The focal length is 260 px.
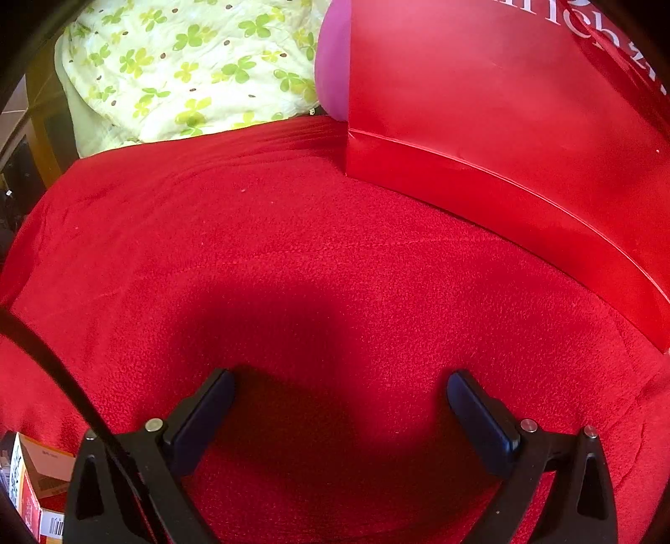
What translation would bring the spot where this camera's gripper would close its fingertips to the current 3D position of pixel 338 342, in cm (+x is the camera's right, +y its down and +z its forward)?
(-0.1, -1.5, -0.9)

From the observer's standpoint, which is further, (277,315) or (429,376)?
(277,315)

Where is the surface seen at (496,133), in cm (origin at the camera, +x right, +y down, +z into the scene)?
(9.1, -9.4, 10.7)

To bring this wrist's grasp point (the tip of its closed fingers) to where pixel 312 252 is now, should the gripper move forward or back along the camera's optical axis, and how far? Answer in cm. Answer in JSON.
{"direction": "forward", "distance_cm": 2.5}

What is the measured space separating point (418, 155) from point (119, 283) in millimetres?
248

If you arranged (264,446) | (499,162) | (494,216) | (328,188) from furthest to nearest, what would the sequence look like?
(328,188) → (494,216) → (499,162) → (264,446)

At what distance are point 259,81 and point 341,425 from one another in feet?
2.369

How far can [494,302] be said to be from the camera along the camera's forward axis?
0.129 m

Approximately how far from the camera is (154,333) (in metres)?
0.121

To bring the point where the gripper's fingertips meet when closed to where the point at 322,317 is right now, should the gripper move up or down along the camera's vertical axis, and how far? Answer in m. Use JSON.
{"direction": "up", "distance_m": 0.026}

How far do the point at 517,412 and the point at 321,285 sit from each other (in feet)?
0.401

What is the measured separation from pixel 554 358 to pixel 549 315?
0.030 m

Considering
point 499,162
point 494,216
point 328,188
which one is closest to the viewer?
point 499,162

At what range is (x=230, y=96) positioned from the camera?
45.4 cm

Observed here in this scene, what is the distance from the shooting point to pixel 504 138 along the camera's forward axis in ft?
0.347

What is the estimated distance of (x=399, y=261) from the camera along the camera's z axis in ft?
0.484

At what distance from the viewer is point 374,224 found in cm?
16.7

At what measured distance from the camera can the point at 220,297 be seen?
0.136 meters

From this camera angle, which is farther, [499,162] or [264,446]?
[499,162]

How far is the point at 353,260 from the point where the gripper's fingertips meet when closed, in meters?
0.060

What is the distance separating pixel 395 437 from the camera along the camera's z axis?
0.303ft

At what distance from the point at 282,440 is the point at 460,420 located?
7.4 centimetres

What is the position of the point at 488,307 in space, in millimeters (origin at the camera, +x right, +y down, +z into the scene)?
(84, 7, 127)

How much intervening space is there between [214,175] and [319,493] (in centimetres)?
30.8

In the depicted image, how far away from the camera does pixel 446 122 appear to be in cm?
12.1

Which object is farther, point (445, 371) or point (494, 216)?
point (494, 216)

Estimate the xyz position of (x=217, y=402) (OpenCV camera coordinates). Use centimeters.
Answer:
(-4.8, 4.2, 8.8)
